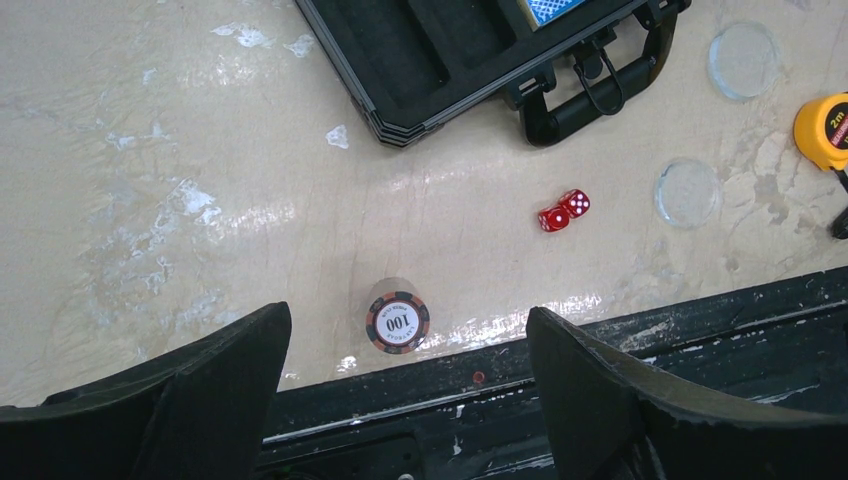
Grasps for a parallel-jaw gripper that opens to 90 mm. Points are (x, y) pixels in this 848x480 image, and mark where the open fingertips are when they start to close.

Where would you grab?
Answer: [[351, 328], [435, 295]]

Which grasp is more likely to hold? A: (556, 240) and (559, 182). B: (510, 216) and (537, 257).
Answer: A

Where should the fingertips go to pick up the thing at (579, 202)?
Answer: [[546, 190], [572, 231]]

